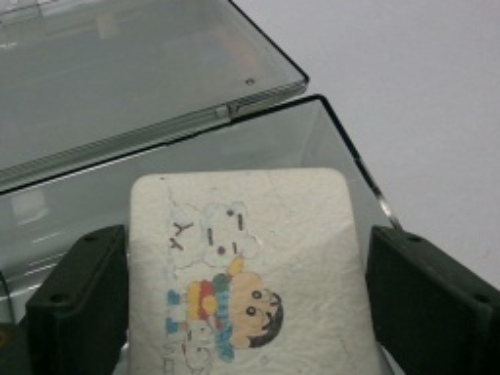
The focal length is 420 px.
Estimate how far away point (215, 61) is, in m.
0.193
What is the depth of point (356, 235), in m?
0.091
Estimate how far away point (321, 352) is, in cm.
8.3
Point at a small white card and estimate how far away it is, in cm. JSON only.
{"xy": [250, 331], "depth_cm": 8.4}
